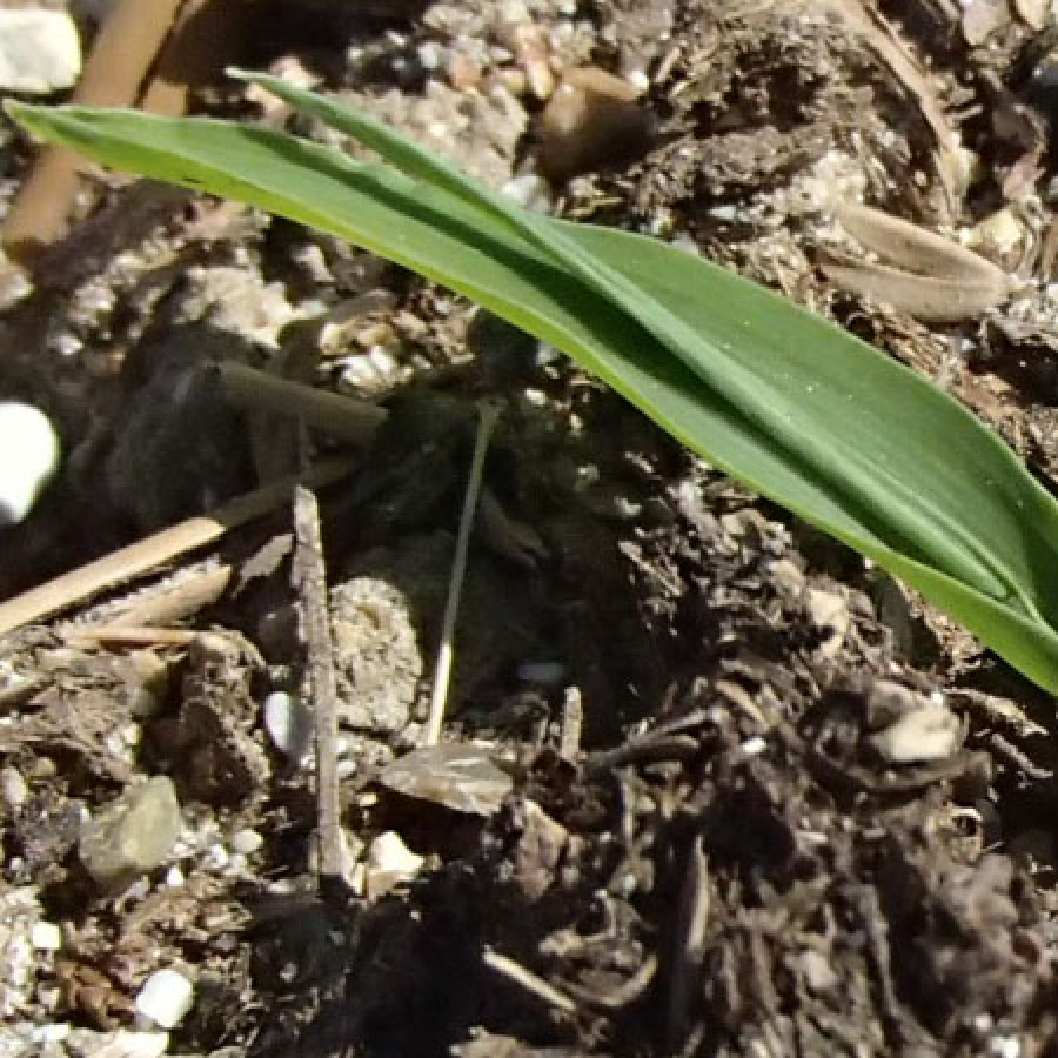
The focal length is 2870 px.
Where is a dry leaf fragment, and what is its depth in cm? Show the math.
Location: (918, 292)
Edges: (824, 273), (1000, 302)
Size in pixels = √((1000 − 824)² + (302 − 273)²) = 178 px
Physical size ≈ 1.3 cm
Depth = focal length × physical size ÷ size in pixels = 2870 × 1.3 ÷ 178 = 21.0 cm
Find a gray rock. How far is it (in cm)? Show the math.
Location: (375, 654)
Edges: (365, 577), (382, 732)
Size in pixels = √((382 − 365)² + (732 − 577)²) = 156 px
Physical size ≈ 1.1 cm
Depth = focal length × physical size ÷ size in pixels = 2870 × 1.1 ÷ 156 = 20.2 cm
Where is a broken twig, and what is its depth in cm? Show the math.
Location: (318, 680)
Edges: (304, 487), (337, 887)
Size in pixels = √((337 − 304)² + (887 − 487)²) = 401 px
Physical size ≈ 2.8 cm
Depth = focal length × physical size ÷ size in pixels = 2870 × 2.8 ÷ 401 = 20.0 cm
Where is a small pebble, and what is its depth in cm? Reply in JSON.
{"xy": [450, 779], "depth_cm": 19.3}
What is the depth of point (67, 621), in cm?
20.5
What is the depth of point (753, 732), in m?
0.175
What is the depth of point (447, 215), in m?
0.192
